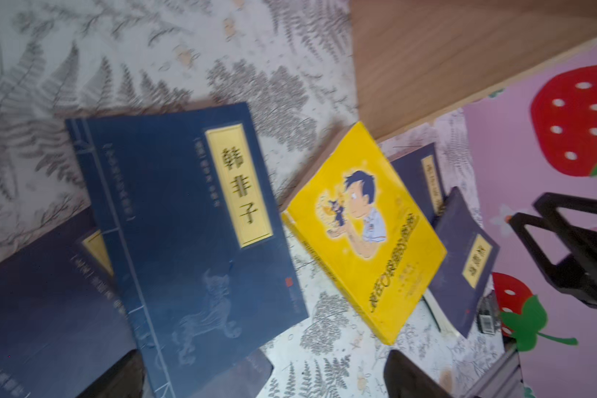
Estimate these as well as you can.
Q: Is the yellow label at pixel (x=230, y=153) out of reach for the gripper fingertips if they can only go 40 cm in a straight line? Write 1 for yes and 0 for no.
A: 0
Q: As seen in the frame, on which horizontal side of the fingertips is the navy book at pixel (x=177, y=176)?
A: left
